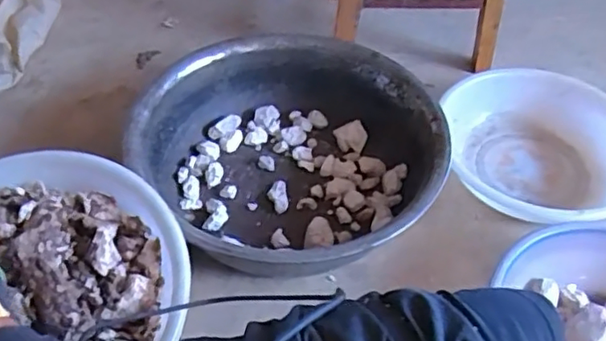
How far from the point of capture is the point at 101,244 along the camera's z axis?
0.65m

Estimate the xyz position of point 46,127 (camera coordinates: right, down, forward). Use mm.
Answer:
(-458, -77, 1075)

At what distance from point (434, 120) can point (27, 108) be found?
715mm

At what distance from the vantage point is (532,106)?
102.8 centimetres

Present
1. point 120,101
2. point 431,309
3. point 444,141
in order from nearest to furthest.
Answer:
point 431,309 < point 444,141 < point 120,101

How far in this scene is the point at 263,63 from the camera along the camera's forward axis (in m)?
1.02

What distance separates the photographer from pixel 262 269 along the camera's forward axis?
82.8 cm

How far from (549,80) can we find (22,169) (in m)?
0.82

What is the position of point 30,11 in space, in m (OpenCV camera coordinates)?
(-0.553, -0.322, 1.212)

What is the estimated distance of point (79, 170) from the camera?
69.5 cm

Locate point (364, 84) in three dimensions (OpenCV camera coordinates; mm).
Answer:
(100, -141, 999)

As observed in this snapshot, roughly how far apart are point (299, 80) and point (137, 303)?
513 mm

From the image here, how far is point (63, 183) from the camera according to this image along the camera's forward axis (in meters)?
0.70

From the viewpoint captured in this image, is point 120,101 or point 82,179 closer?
point 82,179

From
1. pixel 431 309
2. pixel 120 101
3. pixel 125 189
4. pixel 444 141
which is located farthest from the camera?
pixel 120 101

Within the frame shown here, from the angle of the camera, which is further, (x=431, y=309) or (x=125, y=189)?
(x=125, y=189)

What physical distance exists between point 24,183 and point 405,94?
0.55 m

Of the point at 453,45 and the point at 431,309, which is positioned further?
the point at 453,45

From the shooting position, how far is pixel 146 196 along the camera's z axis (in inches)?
26.80

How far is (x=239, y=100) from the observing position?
103.6 centimetres

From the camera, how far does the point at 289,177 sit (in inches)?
38.17

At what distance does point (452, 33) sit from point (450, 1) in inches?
7.59

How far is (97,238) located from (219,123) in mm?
385
